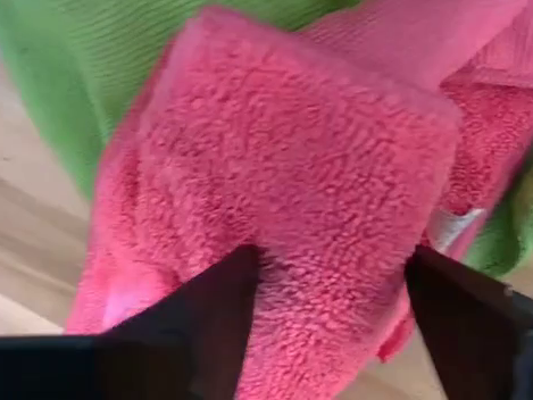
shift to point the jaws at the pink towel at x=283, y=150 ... left 1 cm, up 3 cm
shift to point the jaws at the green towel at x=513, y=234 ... right 6 cm, up 0 cm
